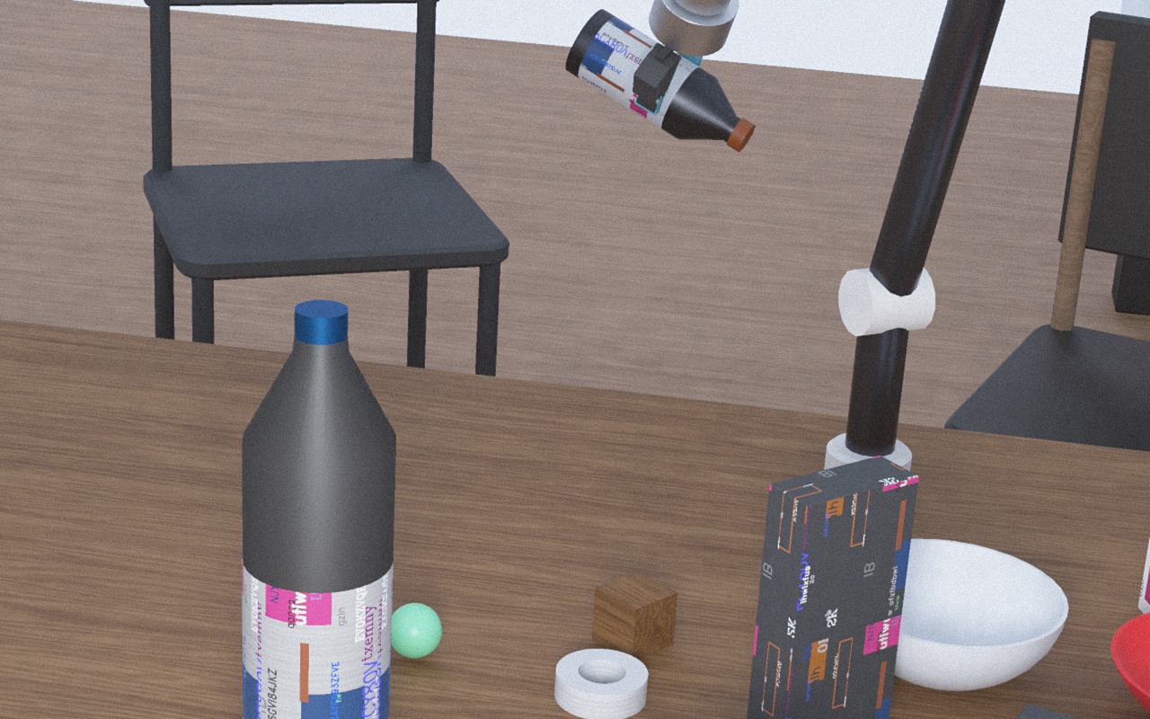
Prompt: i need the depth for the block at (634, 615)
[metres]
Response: Approximately 1.47 m.

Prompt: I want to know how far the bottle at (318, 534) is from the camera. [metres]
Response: 1.21 m, roughly.

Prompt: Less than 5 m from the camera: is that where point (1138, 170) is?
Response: Yes

